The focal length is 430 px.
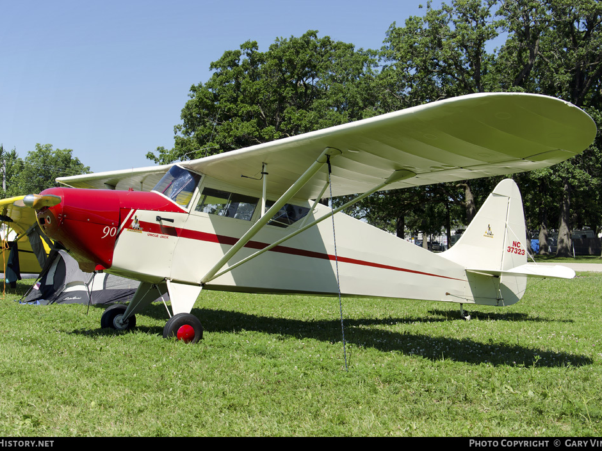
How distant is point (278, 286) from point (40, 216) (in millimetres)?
3564

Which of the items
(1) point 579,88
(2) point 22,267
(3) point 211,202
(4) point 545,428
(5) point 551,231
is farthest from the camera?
(5) point 551,231

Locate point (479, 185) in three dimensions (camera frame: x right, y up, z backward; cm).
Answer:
(1135, 257, -2729)

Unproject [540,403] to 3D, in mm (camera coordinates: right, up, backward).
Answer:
(2092, -1562, -3746)

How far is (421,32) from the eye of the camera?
88.3 feet

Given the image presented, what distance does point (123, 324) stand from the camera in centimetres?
687

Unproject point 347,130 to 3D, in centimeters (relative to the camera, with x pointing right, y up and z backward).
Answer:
(51, 104, -473)

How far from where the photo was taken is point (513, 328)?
24.3 ft

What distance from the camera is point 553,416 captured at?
3510 millimetres

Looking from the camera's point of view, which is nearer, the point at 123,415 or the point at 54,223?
the point at 123,415

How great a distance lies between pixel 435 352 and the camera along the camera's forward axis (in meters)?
5.68

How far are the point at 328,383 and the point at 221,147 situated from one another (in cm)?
2572

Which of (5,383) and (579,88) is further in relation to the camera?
(579,88)

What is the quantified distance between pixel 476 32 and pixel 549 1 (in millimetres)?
5054

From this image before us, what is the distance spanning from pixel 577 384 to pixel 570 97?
30.8 meters

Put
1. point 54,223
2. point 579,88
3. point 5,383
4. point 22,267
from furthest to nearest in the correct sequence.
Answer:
point 579,88
point 22,267
point 54,223
point 5,383

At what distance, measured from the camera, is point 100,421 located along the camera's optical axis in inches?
129

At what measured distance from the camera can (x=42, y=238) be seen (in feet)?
40.8

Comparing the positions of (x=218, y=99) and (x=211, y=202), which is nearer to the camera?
(x=211, y=202)

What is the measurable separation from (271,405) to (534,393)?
247 centimetres

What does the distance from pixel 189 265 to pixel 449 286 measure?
195 inches

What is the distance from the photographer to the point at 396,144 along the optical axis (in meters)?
4.86

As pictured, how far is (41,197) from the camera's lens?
17.0 feet
